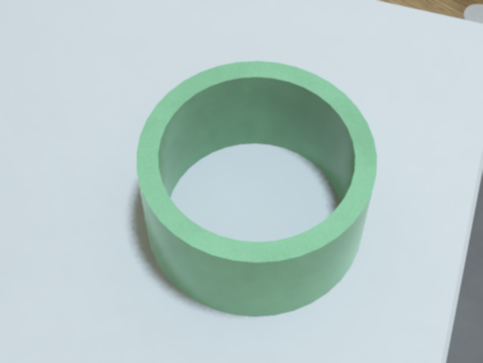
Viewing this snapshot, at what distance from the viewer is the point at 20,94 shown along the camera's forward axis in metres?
0.429

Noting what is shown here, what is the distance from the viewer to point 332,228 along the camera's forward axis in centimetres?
33.6

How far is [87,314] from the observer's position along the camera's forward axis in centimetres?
37.0

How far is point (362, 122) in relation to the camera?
36.2cm

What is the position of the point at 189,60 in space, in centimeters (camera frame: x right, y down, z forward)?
(-2.5, -5.8, 44.0)

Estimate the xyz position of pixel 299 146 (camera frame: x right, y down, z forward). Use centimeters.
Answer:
(2.6, -1.6, 40.6)

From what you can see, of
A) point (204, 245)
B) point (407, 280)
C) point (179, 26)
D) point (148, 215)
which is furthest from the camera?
point (179, 26)

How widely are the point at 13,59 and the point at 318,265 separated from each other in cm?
19.1

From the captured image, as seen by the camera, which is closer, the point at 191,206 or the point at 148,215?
the point at 148,215

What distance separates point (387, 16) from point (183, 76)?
10.7cm

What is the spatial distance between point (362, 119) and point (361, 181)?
2.9 centimetres

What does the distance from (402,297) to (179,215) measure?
10.2 cm

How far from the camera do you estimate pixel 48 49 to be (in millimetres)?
443

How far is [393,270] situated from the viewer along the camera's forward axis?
0.381 m

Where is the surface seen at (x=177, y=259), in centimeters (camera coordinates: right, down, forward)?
(-2.4, 3.0, 35.2)

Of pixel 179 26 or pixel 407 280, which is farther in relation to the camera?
pixel 179 26

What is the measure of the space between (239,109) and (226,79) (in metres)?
0.022

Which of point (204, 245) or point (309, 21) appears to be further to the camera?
point (309, 21)

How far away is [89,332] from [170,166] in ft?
0.249

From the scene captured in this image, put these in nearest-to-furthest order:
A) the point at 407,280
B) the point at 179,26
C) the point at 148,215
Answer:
the point at 148,215 < the point at 407,280 < the point at 179,26

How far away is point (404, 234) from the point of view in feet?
1.279

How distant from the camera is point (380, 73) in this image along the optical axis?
436 millimetres

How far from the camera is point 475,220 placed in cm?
142.9
